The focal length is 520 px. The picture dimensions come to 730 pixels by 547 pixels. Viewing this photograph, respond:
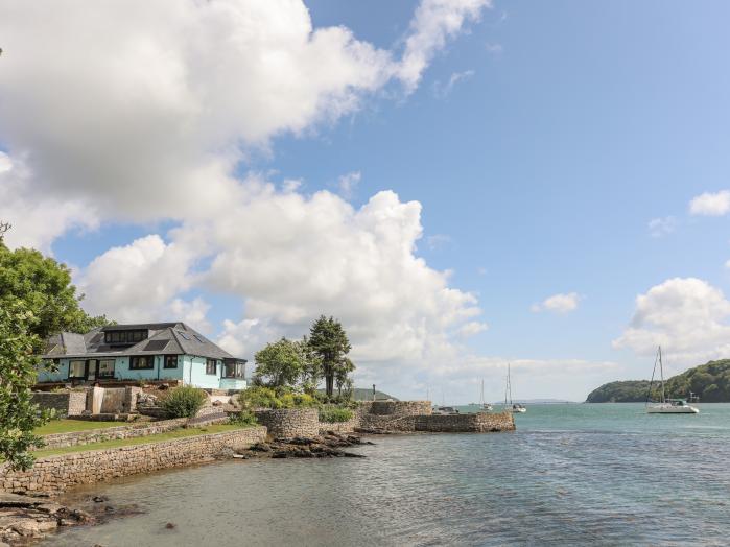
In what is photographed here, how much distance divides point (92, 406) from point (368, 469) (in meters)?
23.6

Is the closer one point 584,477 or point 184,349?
point 584,477

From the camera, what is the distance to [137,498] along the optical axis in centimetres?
2545

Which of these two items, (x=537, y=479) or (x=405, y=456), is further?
(x=405, y=456)

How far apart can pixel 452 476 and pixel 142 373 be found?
38364mm

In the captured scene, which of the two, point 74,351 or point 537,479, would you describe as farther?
point 74,351

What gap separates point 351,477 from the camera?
34.6 m

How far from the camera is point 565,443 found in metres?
64.5

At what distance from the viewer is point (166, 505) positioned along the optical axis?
24.2 metres

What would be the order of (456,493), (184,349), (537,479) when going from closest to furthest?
1. (456,493)
2. (537,479)
3. (184,349)

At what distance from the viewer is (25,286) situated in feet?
147

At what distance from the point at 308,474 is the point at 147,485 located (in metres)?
10.7

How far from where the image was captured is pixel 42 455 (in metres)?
27.3

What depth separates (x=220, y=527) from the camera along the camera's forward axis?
20925mm

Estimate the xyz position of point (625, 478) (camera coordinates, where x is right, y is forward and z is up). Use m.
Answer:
(17.69, 35.63, -13.97)

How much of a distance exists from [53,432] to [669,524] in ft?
117

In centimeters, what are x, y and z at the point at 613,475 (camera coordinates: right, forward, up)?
(1758, 3704, -1430)

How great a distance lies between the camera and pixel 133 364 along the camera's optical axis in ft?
193

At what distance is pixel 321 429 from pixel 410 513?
37317 millimetres

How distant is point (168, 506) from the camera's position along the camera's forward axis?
24.0 metres

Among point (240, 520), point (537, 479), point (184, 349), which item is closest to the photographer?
point (240, 520)

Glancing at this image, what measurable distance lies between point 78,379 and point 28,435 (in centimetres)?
4686

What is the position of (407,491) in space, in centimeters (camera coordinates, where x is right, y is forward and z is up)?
(243, 2977, -1238)
